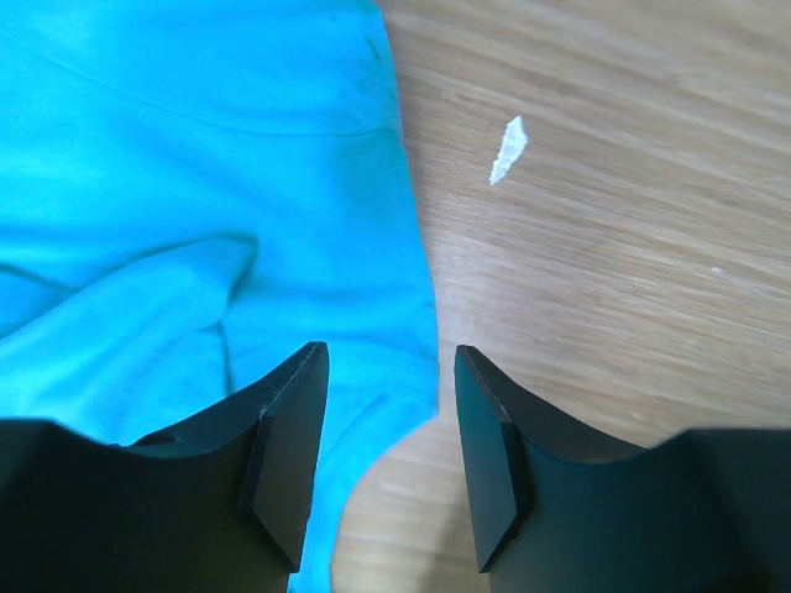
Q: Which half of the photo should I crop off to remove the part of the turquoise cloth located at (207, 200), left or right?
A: Left
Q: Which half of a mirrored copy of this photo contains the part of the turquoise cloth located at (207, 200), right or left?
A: Right
